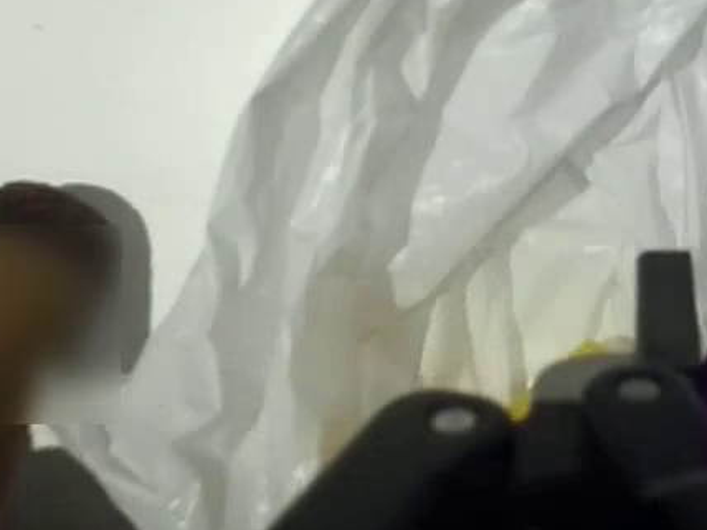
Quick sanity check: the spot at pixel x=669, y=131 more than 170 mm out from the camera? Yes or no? Yes
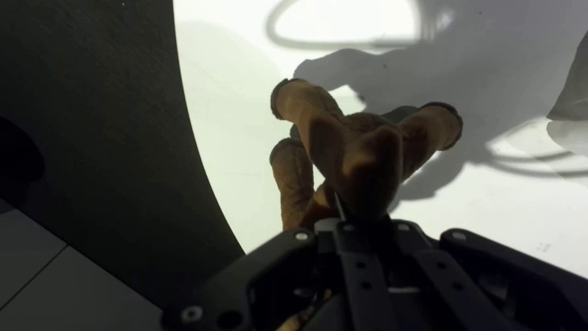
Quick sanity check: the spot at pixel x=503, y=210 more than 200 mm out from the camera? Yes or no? Yes
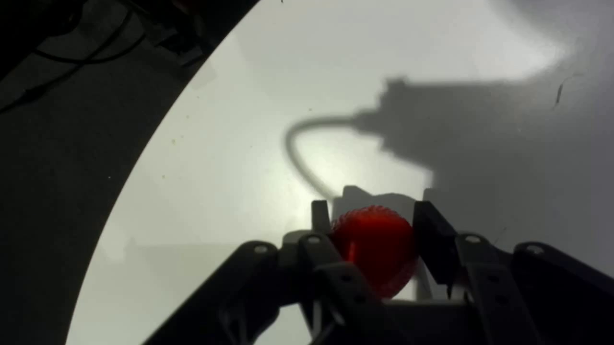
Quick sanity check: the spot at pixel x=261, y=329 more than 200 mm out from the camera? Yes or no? No
